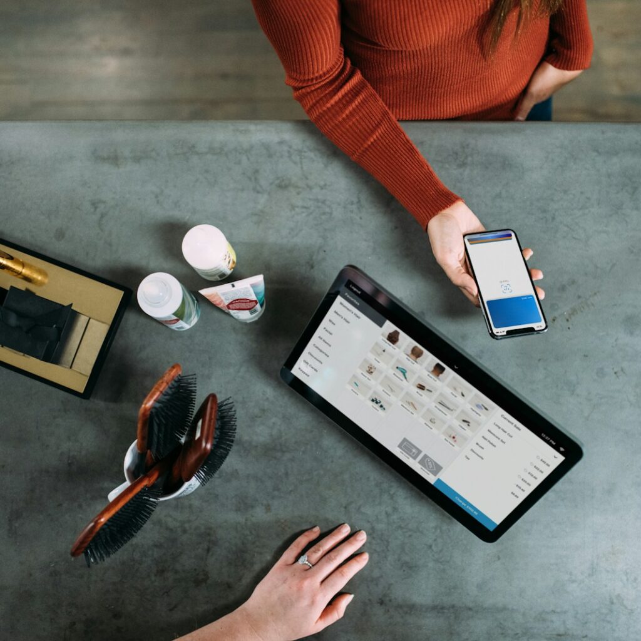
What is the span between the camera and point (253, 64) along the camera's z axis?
1.63 metres

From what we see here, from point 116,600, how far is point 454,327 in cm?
66

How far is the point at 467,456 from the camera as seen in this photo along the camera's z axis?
70 cm

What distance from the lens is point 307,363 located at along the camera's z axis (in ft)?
2.46

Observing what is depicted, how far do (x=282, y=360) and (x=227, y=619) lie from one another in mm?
385

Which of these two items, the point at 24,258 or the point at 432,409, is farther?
the point at 24,258

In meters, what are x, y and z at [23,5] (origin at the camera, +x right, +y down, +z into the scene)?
(-0.98, -1.04, 1.71)

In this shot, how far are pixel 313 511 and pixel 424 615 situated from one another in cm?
22

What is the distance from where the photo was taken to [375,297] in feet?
2.19

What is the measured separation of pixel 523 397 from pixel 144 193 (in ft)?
2.18

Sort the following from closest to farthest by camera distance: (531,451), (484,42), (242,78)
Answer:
1. (531,451)
2. (484,42)
3. (242,78)

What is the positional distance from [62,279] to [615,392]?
886mm

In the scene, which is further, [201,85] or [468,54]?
[201,85]

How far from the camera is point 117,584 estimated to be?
777mm

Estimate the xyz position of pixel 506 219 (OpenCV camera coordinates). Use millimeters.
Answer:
(299, -163, 832)

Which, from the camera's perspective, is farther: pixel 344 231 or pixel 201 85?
pixel 201 85

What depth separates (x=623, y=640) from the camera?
0.75m

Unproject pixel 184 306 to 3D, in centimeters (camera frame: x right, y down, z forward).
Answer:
(-20, -2, 76)

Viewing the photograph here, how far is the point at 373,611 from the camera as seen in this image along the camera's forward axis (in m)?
0.77

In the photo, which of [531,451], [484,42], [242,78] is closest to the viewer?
[531,451]

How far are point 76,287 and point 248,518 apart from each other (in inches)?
18.0

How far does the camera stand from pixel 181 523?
2.59 feet

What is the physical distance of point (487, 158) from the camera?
846 mm
